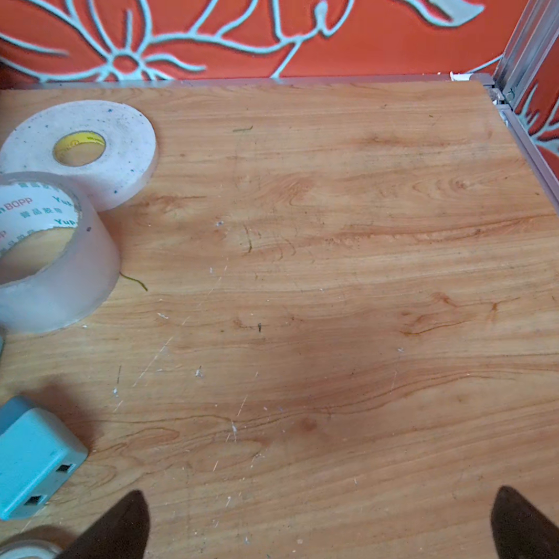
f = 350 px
Input: Tell me how far the end effector's fingertips are from the white tape roll. Use a full sentence.
Output: From the fingertips, the distance to the white tape roll comes to 356 mm.
